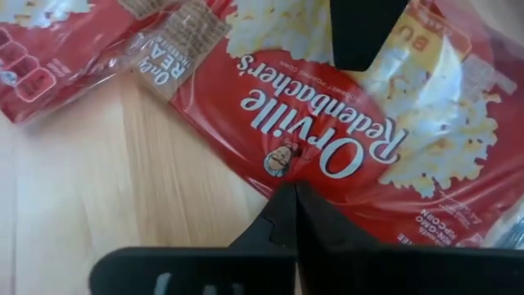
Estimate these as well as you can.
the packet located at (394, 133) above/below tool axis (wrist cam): 2 centimeters up
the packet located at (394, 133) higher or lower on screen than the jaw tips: Higher
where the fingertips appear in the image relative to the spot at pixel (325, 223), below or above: Above
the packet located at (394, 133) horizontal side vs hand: Right
